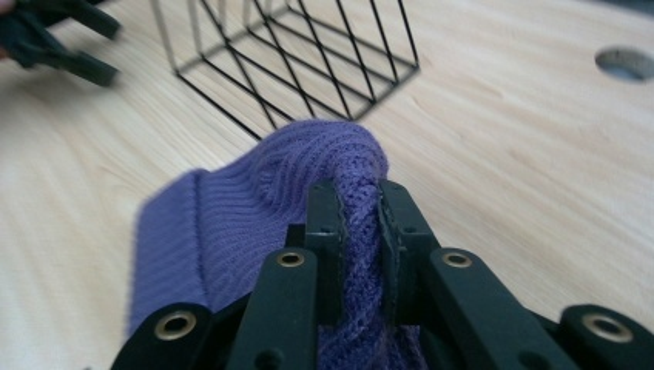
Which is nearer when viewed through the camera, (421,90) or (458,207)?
(458,207)

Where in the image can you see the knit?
(309, 178)

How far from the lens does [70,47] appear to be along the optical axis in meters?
0.396

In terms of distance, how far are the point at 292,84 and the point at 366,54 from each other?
8.1 centimetres

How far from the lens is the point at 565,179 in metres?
0.236

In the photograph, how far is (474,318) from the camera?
0.054 metres

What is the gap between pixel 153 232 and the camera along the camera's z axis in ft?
0.730

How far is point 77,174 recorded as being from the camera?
0.278 m

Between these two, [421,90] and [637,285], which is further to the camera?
[421,90]

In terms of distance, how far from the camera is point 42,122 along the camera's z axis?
12.58 inches

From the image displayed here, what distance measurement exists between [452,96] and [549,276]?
16.3cm

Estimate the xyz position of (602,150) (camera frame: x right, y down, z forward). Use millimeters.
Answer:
(205, -26, 246)

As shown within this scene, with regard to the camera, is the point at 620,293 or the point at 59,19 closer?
the point at 620,293

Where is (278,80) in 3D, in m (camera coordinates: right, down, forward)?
(-0.046, -0.102, 0.324)

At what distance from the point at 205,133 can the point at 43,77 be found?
0.225 m

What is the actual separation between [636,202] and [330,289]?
24.9 cm

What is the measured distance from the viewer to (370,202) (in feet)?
0.336

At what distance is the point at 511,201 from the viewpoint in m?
0.230
